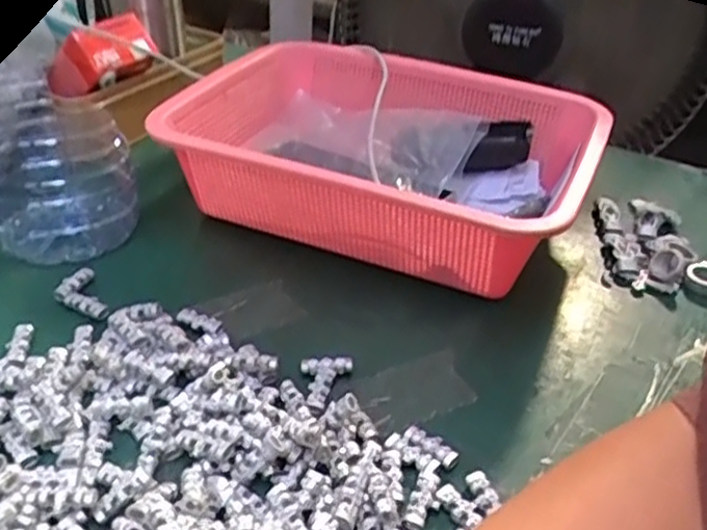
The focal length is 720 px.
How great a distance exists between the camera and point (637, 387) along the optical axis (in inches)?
16.91

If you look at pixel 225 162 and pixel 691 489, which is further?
pixel 225 162

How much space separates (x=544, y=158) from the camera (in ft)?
1.86

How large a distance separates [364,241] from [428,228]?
0.06 m

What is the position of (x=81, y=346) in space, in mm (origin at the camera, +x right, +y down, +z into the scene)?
(-159, 48, 422)

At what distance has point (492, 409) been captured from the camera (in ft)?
1.33

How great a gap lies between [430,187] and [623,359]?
17.8 centimetres

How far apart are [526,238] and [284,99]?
297 millimetres

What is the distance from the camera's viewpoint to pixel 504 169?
0.55 meters

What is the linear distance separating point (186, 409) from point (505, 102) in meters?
0.35

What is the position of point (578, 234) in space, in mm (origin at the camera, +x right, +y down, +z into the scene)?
(171, -23, 548)

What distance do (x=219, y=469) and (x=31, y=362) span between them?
0.14 metres

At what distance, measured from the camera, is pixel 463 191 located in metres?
0.54

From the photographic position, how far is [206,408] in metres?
0.37

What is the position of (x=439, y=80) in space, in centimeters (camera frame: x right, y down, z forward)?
(7.0, -15.1, 59.4)

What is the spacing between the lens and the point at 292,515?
32.3 centimetres

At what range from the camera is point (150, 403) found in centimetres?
37.6

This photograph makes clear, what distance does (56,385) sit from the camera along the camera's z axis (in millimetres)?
387

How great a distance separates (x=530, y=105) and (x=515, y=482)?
12.07 inches

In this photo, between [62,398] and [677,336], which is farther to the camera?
[677,336]

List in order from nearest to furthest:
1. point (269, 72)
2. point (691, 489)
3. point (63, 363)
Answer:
point (691, 489), point (63, 363), point (269, 72)

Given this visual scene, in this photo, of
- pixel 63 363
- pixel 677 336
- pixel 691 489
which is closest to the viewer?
pixel 691 489

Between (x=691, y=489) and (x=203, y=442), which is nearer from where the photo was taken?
(x=691, y=489)
